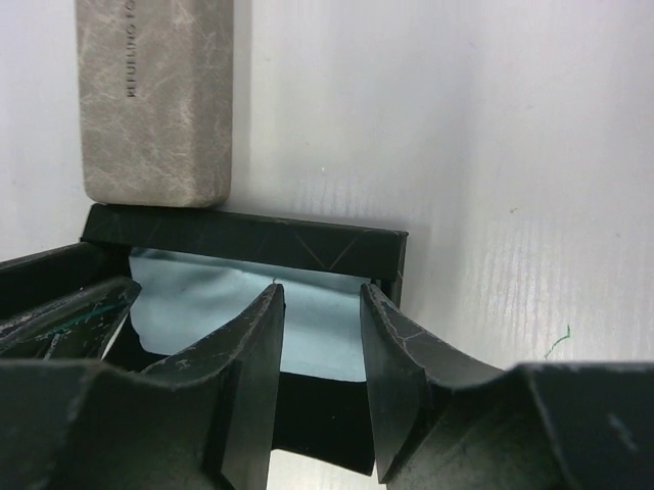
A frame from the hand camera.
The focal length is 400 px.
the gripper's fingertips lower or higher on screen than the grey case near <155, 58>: Lower.
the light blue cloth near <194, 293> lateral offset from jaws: Left: 6.7 centimeters.
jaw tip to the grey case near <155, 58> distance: 12.5 centimeters.
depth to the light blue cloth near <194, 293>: 20.6 centimeters.
